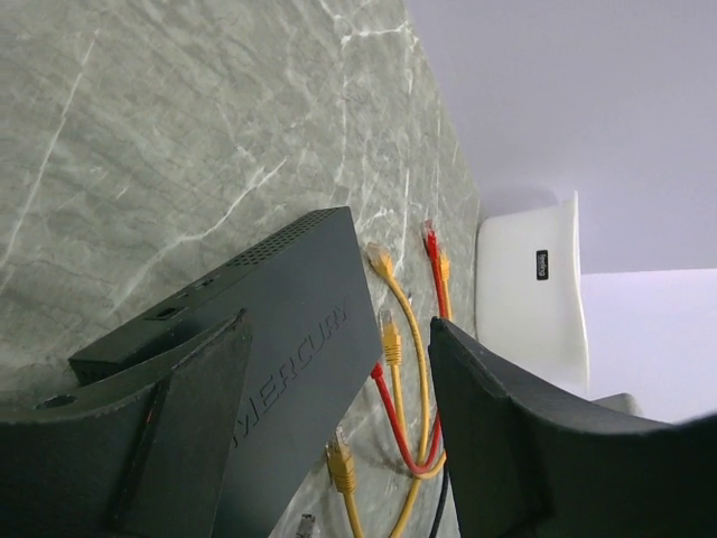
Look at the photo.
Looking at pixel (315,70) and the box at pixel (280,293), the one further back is pixel (315,70).
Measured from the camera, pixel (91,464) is 6.1 cm away.
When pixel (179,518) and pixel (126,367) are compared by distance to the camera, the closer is pixel (179,518).
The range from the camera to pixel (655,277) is 89.8 cm.
